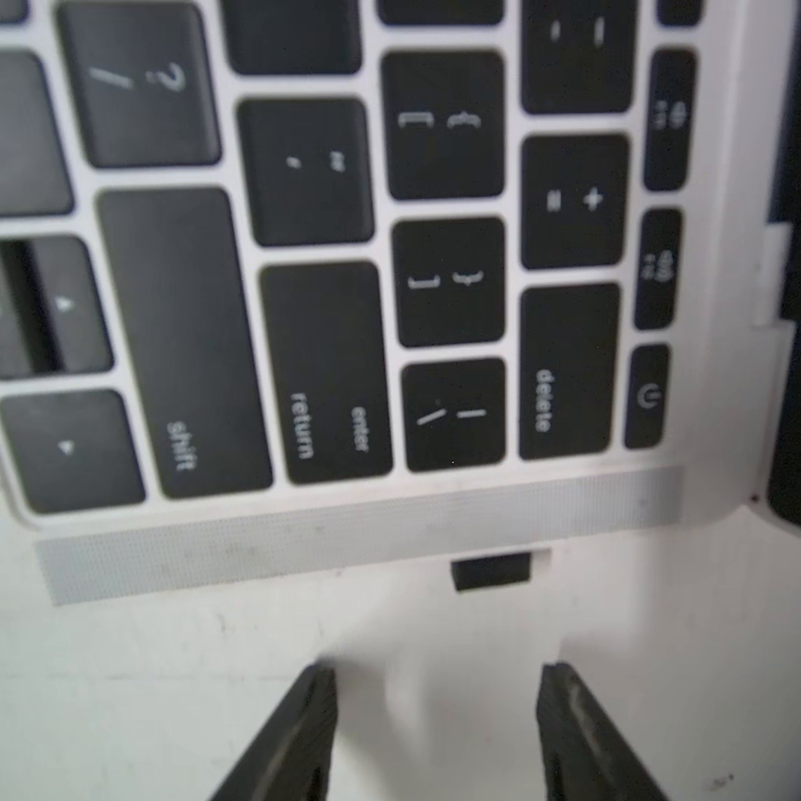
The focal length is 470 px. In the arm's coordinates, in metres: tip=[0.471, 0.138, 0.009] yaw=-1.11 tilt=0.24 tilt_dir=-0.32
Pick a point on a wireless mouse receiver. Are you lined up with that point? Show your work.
Wireless mouse receiver: at (489, 572)
Where the gripper would land: (433, 685)
Error right in the picture ~ 0.011 m
Error up in the picture ~ 0.024 m
Picture right, in the arm's axes = (cos(yaw), sin(yaw)) = (cos(-1.11), sin(-1.11)) = (0.445, -0.896)
Picture up, in the arm's axes = (-sin(yaw), cos(yaw)) = (0.896, 0.445)
Move = error right * picture right + error up * picture up = 0.011 * (0.445, -0.896) + 0.024 * (0.896, 0.445) = (0.026, 0.001) m
Target = tip + move = (0.471, 0.138) + (0.026, 0.001) = (0.497, 0.139) m
Length of the move = sqrt(0.026**2 + 0.001**2) = 0.026 m
Lined up (within 0.02 m)? 0.026 >= 0.02, so no
